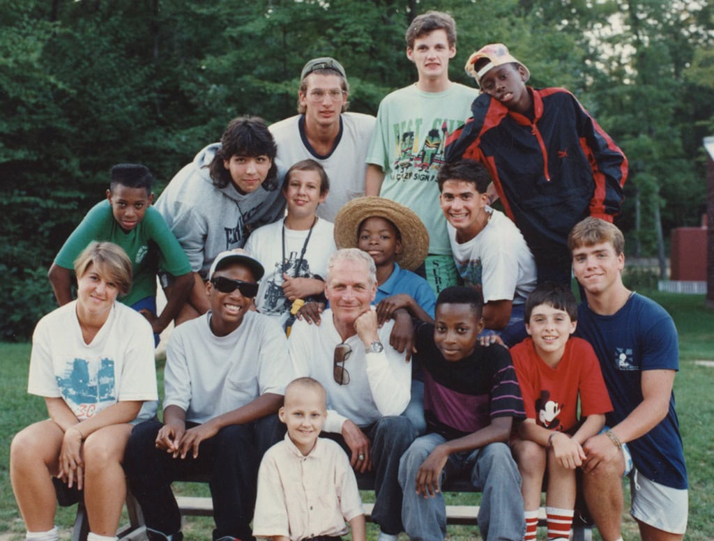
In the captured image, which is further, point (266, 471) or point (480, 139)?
point (480, 139)

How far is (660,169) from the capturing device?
34.8 m

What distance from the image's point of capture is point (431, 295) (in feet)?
13.6

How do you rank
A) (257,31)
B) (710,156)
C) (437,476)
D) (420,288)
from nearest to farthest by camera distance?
(437,476)
(420,288)
(257,31)
(710,156)

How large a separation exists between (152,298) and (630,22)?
33886 mm

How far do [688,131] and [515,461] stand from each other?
143ft

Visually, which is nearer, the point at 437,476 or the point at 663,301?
the point at 437,476

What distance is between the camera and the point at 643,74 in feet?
101

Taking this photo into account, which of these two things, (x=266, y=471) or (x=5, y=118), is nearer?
(x=266, y=471)

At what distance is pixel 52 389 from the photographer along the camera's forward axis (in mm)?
3760

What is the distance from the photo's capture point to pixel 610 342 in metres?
3.73

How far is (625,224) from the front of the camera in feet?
117

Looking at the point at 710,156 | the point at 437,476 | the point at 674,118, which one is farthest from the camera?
the point at 674,118

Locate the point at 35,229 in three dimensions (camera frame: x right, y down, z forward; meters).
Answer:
(-7.36, -0.94, 16.94)

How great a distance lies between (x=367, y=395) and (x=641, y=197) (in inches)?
1115

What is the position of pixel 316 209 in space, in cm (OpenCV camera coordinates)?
(-27, -41, 497)

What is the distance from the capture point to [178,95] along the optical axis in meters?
19.1

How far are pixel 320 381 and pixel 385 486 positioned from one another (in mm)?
679

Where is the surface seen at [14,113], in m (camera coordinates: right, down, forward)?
(-7.77, -3.56, 16.73)

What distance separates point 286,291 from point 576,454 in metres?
1.82

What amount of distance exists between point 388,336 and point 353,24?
40.6ft

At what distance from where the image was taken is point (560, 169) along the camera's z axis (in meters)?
4.21

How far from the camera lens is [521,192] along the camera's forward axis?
13.9 ft
